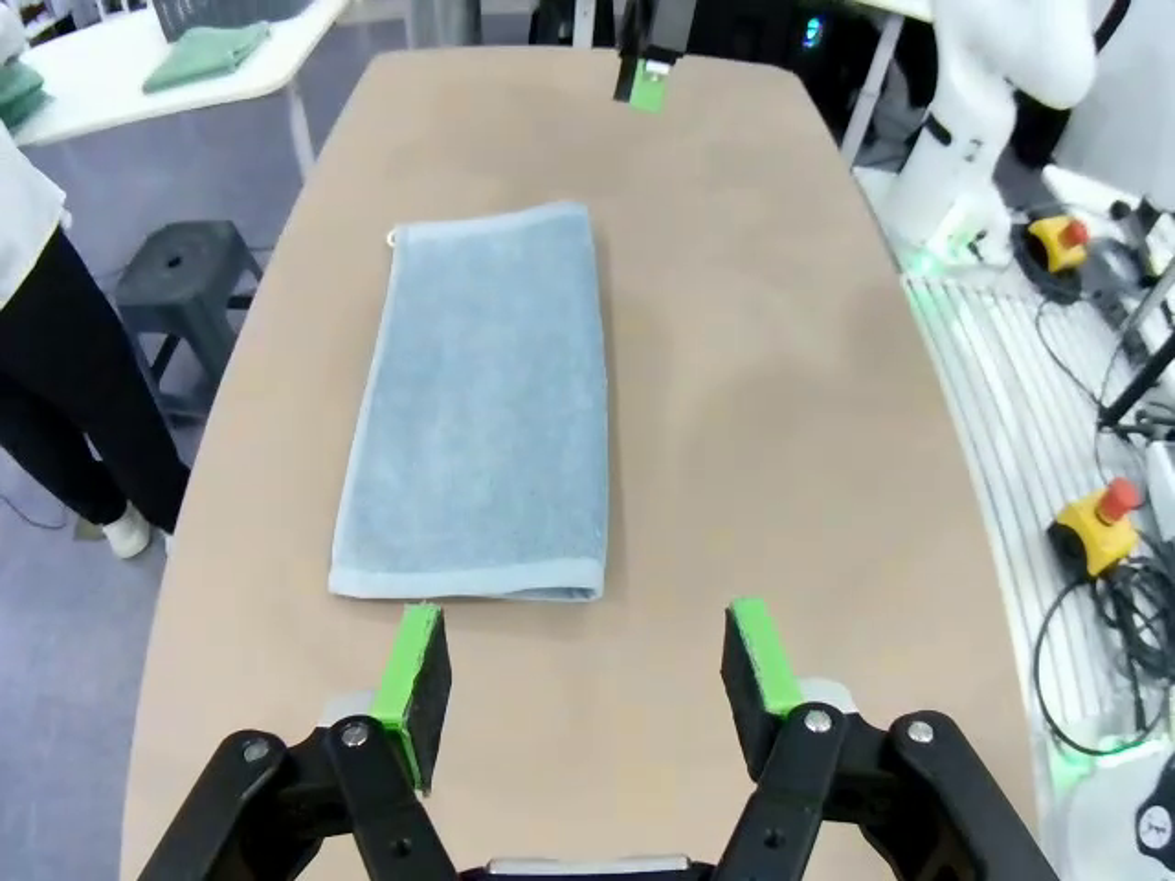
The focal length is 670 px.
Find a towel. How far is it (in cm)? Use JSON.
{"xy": [474, 490], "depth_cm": 43.8}
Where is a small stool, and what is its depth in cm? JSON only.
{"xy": [177, 289], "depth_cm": 116.8}
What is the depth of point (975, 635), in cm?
40.0
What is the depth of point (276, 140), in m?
2.163
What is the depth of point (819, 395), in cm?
50.2
